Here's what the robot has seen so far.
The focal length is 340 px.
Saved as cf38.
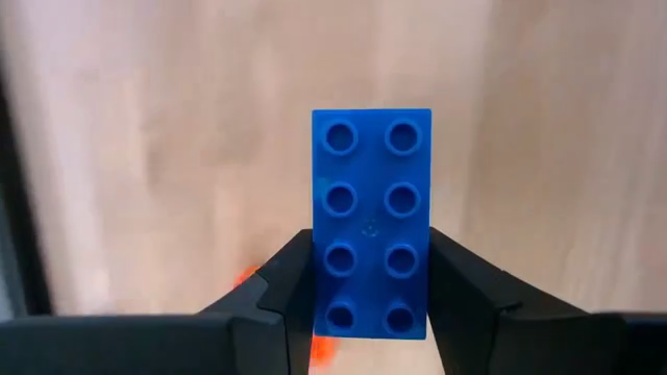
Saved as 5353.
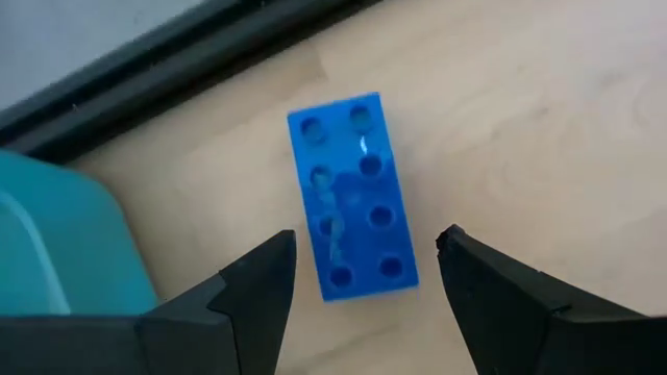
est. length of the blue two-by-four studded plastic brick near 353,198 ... 6.5 cm.
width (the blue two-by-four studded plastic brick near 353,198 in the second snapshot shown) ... 3.2 cm.
